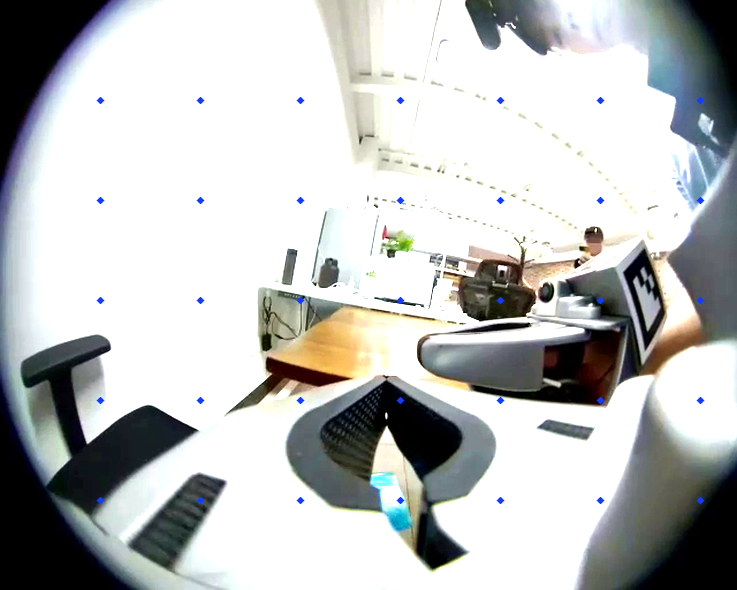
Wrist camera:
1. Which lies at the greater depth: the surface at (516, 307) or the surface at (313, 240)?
surface at (313, 240)
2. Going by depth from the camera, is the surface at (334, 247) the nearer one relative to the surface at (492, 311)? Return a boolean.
false
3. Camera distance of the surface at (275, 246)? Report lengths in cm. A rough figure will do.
91
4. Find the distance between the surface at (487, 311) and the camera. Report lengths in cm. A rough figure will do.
104
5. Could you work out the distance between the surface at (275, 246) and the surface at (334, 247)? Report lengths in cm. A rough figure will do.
63
